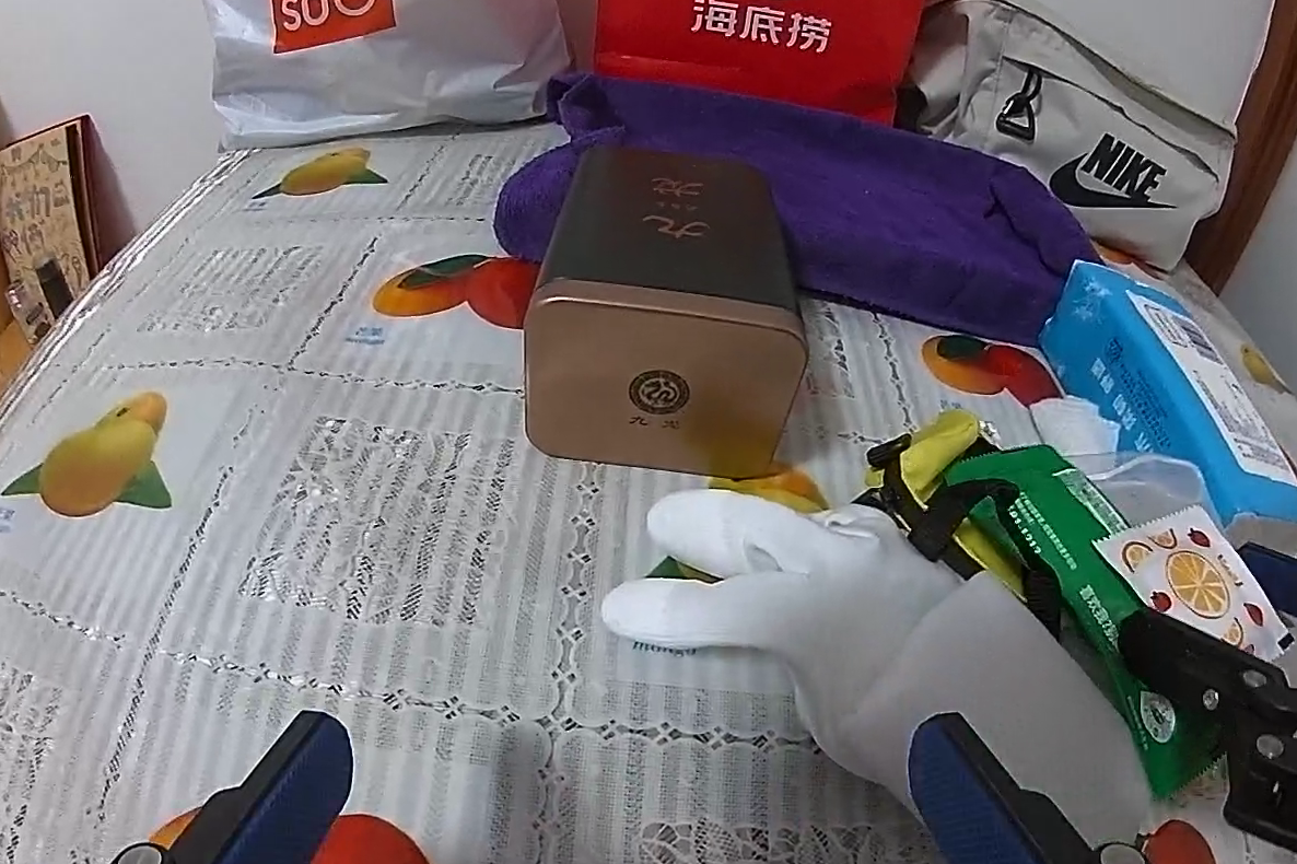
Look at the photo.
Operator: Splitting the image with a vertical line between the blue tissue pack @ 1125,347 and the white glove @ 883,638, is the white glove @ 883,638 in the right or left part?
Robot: Left.
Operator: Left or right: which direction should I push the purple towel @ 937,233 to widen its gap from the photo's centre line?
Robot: Right.
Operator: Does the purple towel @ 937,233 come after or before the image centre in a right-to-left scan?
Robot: Before.
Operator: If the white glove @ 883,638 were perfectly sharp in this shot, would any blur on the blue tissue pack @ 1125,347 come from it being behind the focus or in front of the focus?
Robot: Behind the focus.
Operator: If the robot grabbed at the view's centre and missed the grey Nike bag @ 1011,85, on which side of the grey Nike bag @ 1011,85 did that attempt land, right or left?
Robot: Left.
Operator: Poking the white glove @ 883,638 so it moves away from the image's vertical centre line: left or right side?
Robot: Left.
